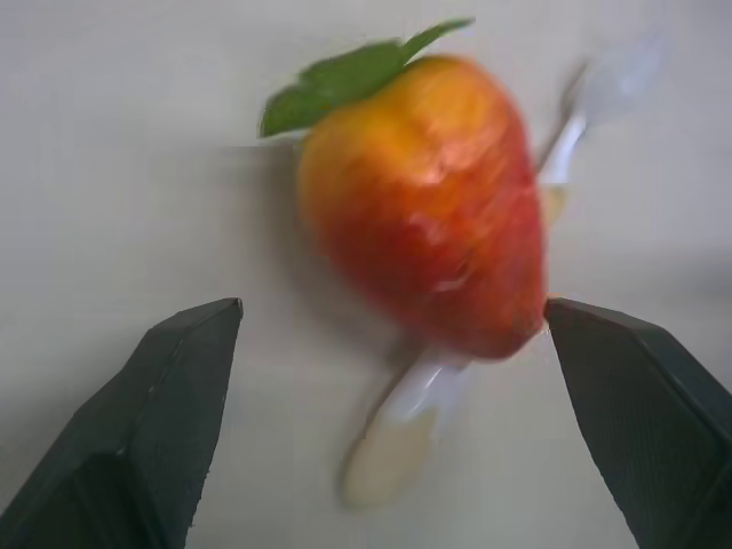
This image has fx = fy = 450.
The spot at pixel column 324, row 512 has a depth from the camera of 113 mm.
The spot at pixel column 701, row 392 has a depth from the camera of 62 mm.
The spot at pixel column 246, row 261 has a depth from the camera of 113 mm.
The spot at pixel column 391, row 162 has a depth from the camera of 93 mm.
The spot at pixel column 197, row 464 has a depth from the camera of 73 mm.
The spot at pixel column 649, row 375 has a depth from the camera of 68 mm.
